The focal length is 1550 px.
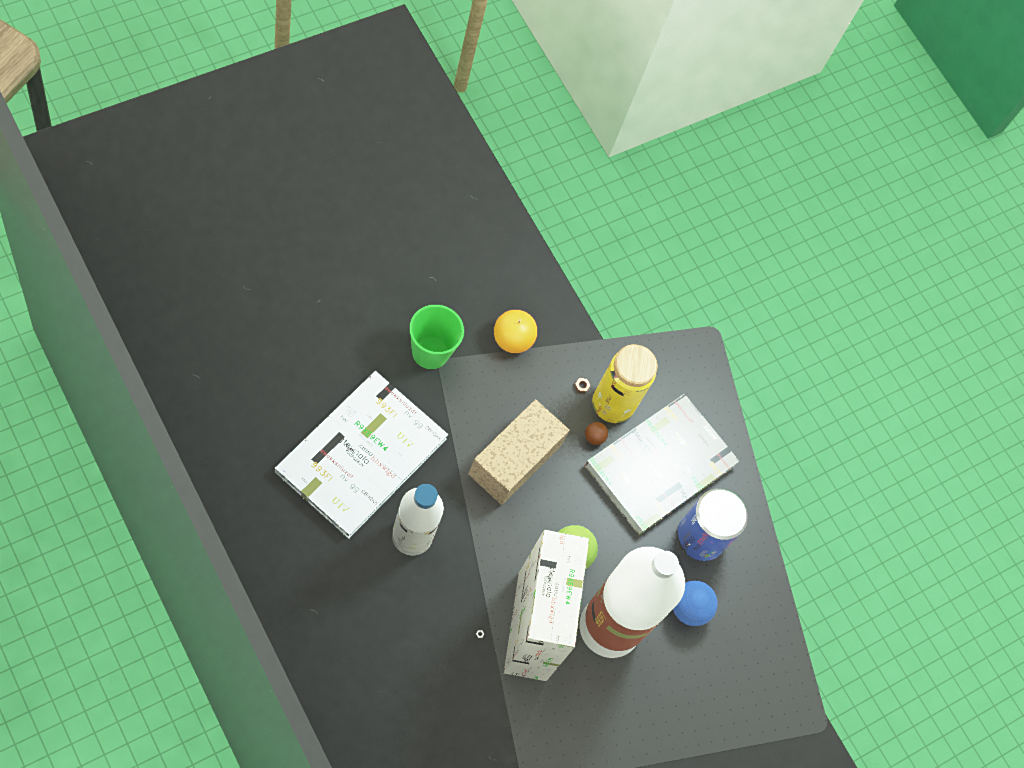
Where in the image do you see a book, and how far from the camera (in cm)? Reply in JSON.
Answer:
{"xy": [661, 464], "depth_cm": 224.1}

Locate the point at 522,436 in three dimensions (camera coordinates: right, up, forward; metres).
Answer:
(0.015, -0.074, 2.180)

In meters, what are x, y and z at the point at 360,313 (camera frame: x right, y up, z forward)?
(-0.223, 0.104, 2.285)

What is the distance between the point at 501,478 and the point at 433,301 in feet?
1.043

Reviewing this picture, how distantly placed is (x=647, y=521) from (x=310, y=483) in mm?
478

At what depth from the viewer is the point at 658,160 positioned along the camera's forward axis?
10.669ft

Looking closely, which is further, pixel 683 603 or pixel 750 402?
pixel 750 402

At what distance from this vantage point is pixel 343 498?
2.150m

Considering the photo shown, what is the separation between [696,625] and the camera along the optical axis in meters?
2.147

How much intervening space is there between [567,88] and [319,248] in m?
1.124

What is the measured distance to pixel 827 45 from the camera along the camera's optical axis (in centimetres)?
329.0

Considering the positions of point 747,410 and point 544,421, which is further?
point 747,410

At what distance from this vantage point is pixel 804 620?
2903 mm

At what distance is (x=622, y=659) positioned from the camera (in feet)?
7.028

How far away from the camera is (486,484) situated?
2.188 meters

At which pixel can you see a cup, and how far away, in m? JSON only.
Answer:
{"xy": [435, 335], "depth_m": 2.280}

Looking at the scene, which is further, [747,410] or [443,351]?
[747,410]

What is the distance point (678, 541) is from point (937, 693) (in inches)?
36.95

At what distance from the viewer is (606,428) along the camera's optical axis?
2.246 metres
